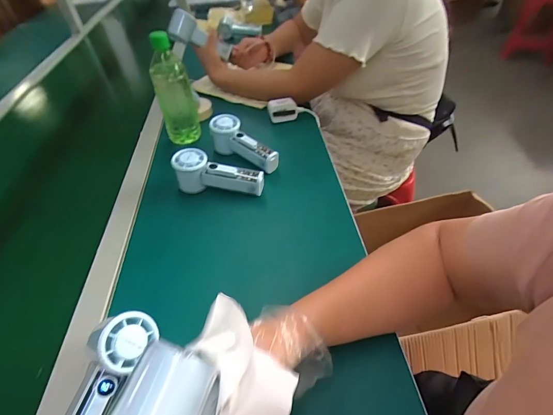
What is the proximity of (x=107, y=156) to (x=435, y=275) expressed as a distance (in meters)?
1.71

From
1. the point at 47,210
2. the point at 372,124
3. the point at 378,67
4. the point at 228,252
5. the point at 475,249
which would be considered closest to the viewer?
the point at 475,249

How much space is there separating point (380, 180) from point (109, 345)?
30.11 inches

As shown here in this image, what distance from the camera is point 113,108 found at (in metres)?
1.51

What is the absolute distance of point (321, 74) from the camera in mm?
730

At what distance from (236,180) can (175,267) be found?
200 millimetres

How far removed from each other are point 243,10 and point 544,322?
1.41 metres

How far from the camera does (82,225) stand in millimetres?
1323

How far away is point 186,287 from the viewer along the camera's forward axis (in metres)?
0.58

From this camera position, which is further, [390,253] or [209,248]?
[209,248]

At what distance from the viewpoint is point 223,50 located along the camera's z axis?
0.81 metres

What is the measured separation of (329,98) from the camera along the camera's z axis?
86.5 cm

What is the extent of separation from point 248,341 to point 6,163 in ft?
4.35

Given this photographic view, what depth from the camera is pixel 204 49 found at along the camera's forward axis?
0.78 meters

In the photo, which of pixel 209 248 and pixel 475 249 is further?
pixel 209 248

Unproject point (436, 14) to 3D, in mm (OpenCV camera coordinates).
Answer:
(330, -397, 659)

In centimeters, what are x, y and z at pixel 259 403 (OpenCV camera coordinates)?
(-1.3, 14.6, 23.8)

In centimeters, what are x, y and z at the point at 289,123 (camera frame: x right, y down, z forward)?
(2.9, -18.5, 70.4)

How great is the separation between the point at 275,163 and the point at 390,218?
1.670ft

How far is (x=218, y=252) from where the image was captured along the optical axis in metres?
0.58

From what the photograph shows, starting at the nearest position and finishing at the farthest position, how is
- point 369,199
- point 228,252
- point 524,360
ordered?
1. point 524,360
2. point 228,252
3. point 369,199

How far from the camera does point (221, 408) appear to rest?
9.38 inches

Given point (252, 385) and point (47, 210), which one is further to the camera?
point (47, 210)
